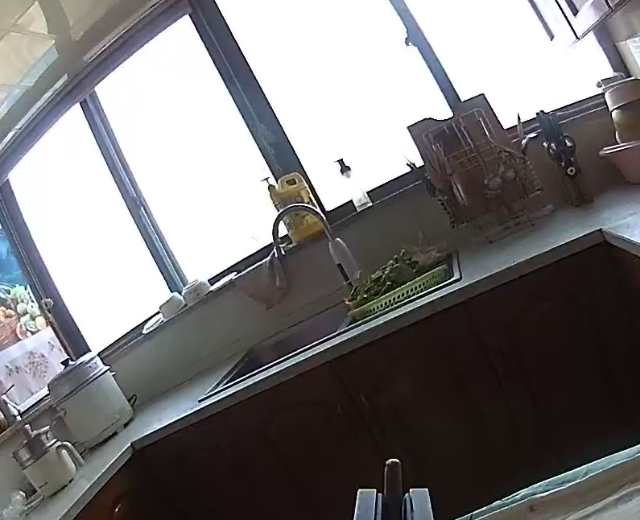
### Given 20 inches, is point x=95, y=468 nearer the camera than that? Yes or no?
no

### Given 23 inches, is point x=588, y=277 nearer the camera than that? Yes or no?
no

### Given 200 inches, is point x=525, y=121 nearer the camera than that? Yes or no?
yes

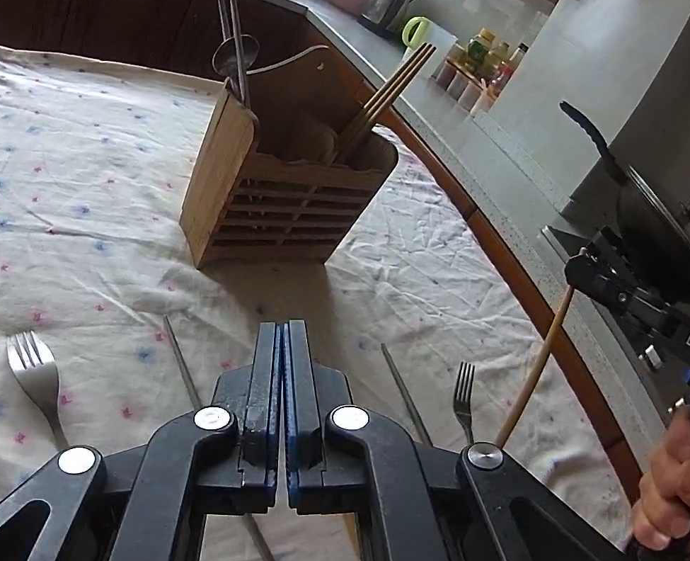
### Given 20 inches, is point x=37, y=160 nearer the camera than that? Yes or no?
yes

### Given 23 inches, is point x=427, y=435 nearer the camera than that? Yes or no?
yes

### Given 3.9 inches, is point x=276, y=540 nearer the camera than that? Yes or no?
no

